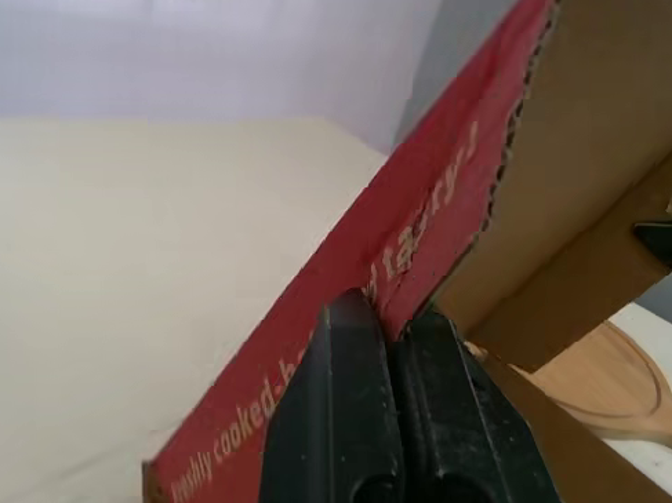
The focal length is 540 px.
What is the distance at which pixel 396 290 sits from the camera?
80 millimetres

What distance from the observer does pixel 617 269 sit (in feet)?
0.88

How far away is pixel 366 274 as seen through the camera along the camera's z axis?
0.314 feet

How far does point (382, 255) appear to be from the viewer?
0.09 meters

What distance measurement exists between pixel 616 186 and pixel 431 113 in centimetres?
19.2

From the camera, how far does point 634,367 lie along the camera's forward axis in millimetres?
476

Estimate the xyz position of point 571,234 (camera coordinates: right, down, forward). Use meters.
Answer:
(0.117, -0.008, 0.272)

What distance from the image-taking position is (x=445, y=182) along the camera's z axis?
80 mm

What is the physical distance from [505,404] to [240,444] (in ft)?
0.30

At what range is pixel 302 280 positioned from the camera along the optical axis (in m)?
0.12

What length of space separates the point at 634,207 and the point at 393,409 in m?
0.24

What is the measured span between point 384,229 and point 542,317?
0.23m

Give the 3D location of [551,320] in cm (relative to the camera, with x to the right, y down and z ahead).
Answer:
(11.8, 3.8, 29.8)

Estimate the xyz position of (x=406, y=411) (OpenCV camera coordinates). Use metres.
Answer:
(0.008, 0.019, 0.065)

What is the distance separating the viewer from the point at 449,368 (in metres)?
0.07

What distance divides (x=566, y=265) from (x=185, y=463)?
0.21 metres

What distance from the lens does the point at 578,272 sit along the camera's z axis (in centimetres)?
28.2

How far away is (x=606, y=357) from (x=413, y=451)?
48.2cm

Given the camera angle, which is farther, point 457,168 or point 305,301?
point 305,301
